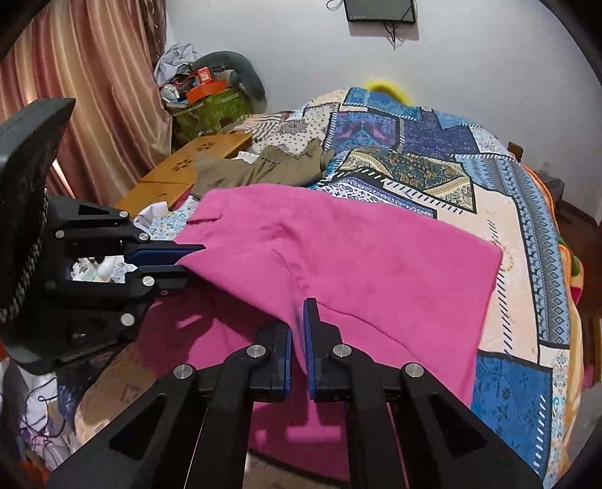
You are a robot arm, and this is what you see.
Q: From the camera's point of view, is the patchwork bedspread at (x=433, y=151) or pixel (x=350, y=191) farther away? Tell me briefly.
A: The patchwork bedspread at (x=433, y=151) is further away.
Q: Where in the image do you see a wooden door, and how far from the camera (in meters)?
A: I can't find the wooden door in this picture.
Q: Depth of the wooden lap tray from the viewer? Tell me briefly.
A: 0.720 m.
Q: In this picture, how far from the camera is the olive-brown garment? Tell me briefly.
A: Its depth is about 0.523 m.
